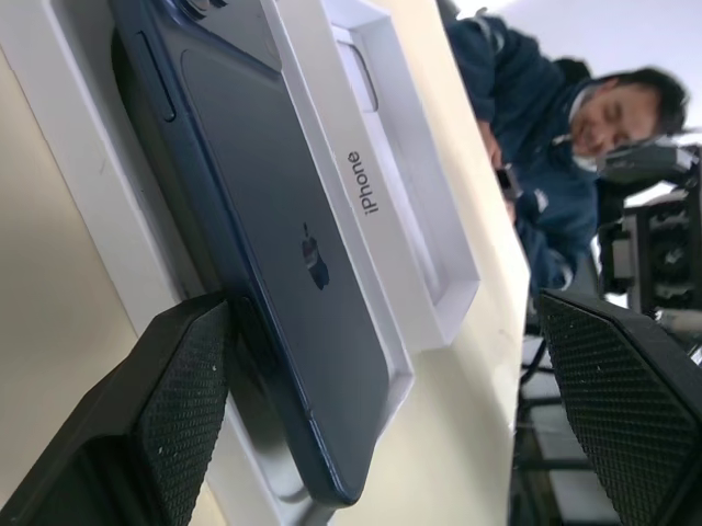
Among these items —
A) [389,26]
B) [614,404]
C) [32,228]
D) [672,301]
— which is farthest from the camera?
[389,26]

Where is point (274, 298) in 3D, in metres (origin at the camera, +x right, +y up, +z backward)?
(-0.016, -0.008, -0.094)

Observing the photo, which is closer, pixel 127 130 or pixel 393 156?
pixel 127 130

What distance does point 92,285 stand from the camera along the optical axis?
10.1cm

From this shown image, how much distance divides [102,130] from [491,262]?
39.4 centimetres

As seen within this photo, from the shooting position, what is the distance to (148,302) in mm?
102

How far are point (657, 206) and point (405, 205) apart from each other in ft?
0.43

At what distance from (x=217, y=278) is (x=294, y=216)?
3.3 centimetres

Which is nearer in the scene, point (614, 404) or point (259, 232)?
point (614, 404)

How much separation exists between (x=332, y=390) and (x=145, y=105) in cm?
7.8

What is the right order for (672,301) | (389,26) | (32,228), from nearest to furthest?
(32,228) → (672,301) → (389,26)

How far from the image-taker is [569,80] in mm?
982

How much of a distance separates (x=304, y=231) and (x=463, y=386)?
0.712ft

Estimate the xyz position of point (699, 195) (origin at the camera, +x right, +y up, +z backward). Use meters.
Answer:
(0.155, 0.030, -0.190)

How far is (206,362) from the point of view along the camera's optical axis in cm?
7.9

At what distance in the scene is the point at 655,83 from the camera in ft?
3.00

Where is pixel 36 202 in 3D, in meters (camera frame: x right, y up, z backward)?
(-0.070, 0.014, -0.096)

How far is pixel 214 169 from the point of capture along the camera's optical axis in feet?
0.29

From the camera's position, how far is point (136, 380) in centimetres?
6.2

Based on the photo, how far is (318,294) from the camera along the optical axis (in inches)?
4.62

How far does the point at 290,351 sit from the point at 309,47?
0.518 ft

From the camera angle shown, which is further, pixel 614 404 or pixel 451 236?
pixel 451 236

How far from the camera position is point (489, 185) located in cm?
52.0
